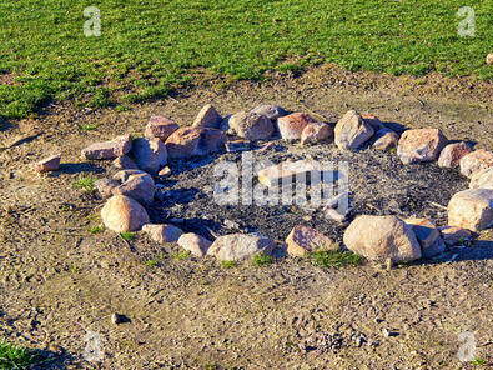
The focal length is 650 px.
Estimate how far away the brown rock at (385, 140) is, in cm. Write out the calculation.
Opposite edges: (373, 139), (398, 139)
Physical size: about 28.9 cm
Size in the image = 398 - 373 = 25 px
Depth = focal length * physical size / size in the image = 650 * 28.9 / 25 = 751.4 cm
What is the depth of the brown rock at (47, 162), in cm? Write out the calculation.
Opposite edges: (33, 166), (60, 160)
Physical size: about 31.0 cm
Size in the image = sqrt((60 - 33)^2 + (166 - 160)^2) = 28 px
Depth = focal length * physical size / size in the image = 650 * 31.0 / 28 = 719.6 cm
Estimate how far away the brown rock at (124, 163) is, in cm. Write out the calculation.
Opposite edges: (112, 163), (135, 163)
Physical size: about 26.2 cm
Size in the image = 135 - 112 = 23 px
Depth = focal length * physical size / size in the image = 650 * 26.2 / 23 = 740.4 cm
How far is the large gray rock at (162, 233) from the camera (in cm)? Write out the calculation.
Opposite edges: (142, 231), (183, 232)
Physical size: about 38.0 cm
Size in the image = sqrt((183 - 142)^2 + (232 - 231)^2) = 41 px
Depth = focal length * physical size / size in the image = 650 * 38.0 / 41 = 602.4 cm
